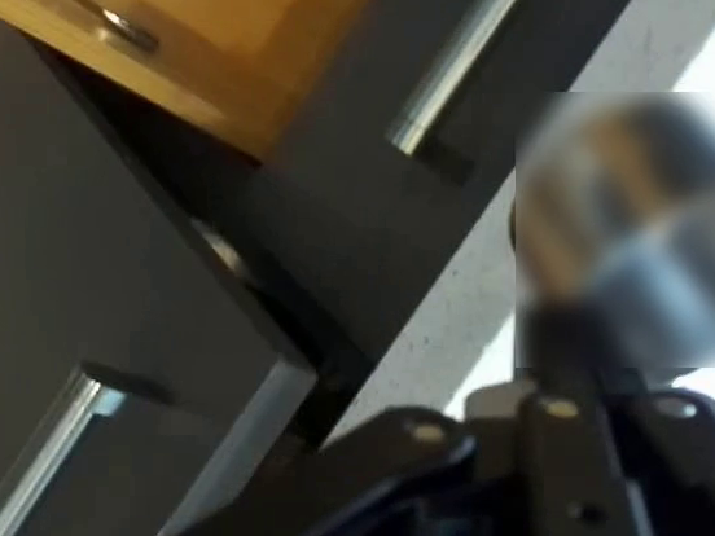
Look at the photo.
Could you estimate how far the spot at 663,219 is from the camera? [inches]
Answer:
6.0 inches.
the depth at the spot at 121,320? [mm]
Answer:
354 millimetres.
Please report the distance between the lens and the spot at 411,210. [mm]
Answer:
338 millimetres.
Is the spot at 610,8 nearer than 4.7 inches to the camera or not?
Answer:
No.
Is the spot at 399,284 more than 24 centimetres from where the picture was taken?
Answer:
Yes.
